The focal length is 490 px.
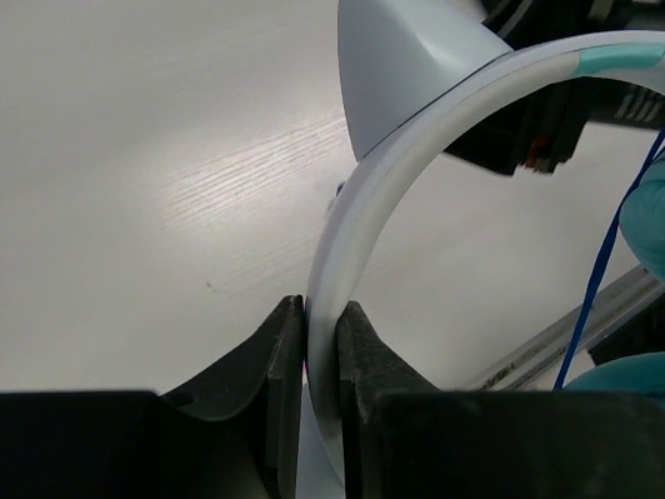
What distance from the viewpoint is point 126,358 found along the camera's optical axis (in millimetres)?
386

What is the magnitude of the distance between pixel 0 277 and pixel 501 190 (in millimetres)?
453

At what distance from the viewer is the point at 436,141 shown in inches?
4.74

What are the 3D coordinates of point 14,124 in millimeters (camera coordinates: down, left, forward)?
(-101, 257, 397)

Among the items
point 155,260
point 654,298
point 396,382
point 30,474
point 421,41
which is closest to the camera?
point 30,474

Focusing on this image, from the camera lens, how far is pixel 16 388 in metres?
0.363

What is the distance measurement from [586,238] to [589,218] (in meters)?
0.023

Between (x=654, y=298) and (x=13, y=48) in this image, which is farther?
(x=654, y=298)

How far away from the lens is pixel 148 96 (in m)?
0.428

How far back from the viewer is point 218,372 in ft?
0.296

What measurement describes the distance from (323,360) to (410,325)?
331 millimetres

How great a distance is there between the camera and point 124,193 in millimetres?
408

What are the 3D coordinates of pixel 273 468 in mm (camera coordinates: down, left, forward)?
(37, 10, 82)

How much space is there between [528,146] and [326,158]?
0.796 ft

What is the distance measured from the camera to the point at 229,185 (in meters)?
0.432

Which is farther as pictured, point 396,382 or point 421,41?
point 421,41

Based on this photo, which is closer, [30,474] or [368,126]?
[30,474]

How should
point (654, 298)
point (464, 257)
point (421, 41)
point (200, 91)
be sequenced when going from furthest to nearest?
1. point (654, 298)
2. point (464, 257)
3. point (200, 91)
4. point (421, 41)

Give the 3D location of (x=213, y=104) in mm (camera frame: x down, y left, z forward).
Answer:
(-130, 107, 442)

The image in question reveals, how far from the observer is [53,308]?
1.243 ft

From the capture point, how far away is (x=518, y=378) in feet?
1.519

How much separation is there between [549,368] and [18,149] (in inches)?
20.13

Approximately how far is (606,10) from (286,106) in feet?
1.021
